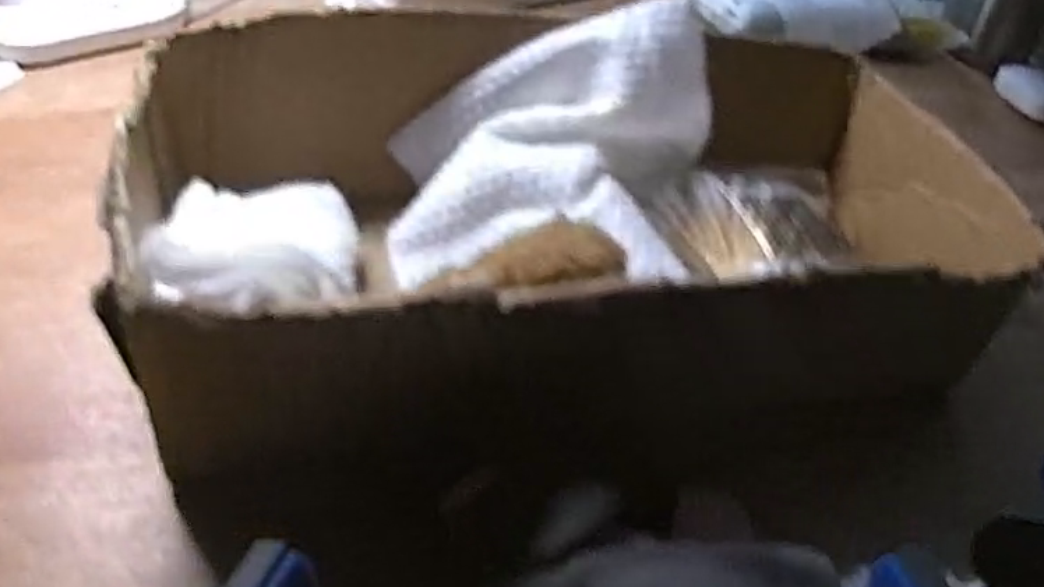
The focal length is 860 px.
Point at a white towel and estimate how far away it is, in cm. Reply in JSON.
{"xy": [585, 119], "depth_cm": 26.2}
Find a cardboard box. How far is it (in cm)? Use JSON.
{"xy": [468, 377], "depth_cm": 18.6}
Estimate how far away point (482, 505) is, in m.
0.178
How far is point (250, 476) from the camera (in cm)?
20.1
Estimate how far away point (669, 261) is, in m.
0.244
